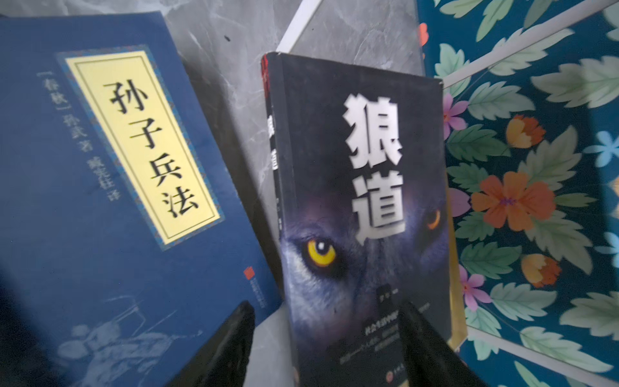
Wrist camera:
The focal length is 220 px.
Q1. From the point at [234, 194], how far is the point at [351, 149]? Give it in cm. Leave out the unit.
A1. 8.0

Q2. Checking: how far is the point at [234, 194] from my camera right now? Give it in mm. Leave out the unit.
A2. 139

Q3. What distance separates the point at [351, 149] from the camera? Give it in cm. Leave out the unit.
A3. 14.3

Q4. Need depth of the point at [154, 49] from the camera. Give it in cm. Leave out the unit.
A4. 11.4

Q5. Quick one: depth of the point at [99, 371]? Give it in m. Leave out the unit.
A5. 0.104

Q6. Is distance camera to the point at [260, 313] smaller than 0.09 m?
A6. no

